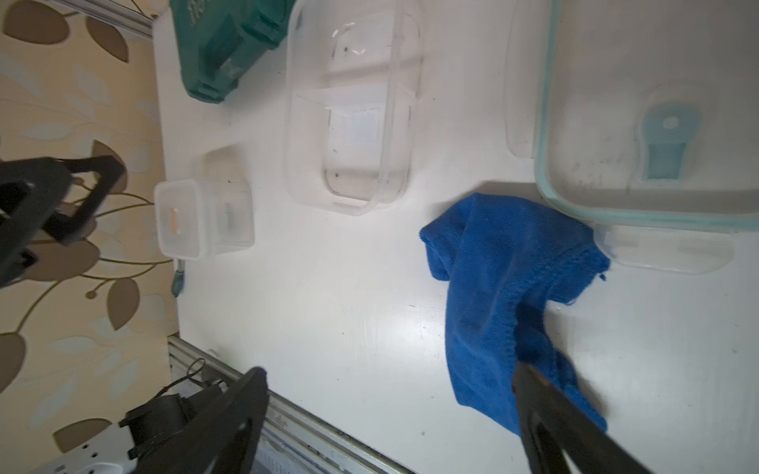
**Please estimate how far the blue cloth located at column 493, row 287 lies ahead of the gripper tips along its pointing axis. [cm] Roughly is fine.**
around 10 centimeters

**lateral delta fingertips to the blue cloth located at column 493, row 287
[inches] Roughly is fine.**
right 3 inches

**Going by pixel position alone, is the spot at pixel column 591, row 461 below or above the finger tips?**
below

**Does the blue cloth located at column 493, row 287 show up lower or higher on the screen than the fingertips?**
higher

